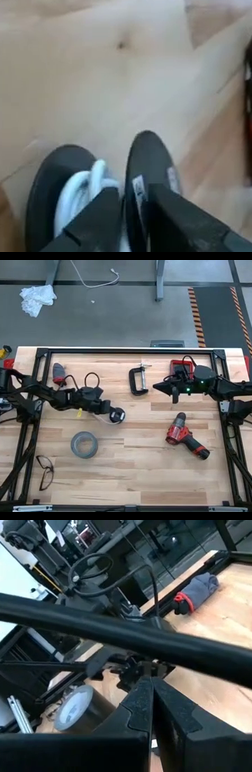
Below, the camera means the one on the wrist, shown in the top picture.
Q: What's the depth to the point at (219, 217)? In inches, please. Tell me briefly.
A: From the viewpoint of this photo, the point at (219, 217) is 11.4 in away.
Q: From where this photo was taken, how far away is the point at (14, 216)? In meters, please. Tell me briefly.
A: The camera is separated from the point at (14, 216) by 0.119 m.
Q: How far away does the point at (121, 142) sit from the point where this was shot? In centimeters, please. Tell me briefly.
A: Along the camera's viewing axis, the point at (121, 142) is 17.6 cm out.
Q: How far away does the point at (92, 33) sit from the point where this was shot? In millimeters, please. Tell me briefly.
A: In camera coordinates, the point at (92, 33) has a depth of 161 mm.
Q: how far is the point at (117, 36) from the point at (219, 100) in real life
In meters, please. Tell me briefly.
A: From the point at (219, 100) to the point at (117, 36) it is 0.148 m.
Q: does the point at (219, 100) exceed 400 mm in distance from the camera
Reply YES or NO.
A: NO.
